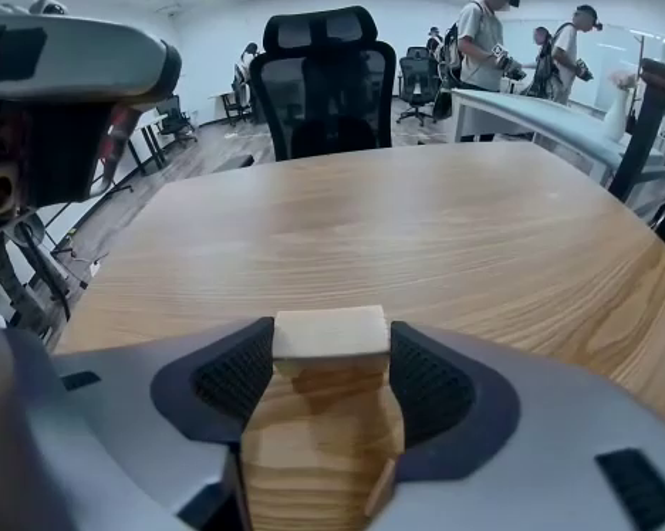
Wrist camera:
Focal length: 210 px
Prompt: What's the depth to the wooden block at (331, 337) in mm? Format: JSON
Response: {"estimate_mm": 111}

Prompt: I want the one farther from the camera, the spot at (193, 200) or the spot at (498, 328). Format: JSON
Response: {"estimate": "spot at (193, 200)"}

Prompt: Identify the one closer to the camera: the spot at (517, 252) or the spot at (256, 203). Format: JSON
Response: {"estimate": "spot at (517, 252)"}

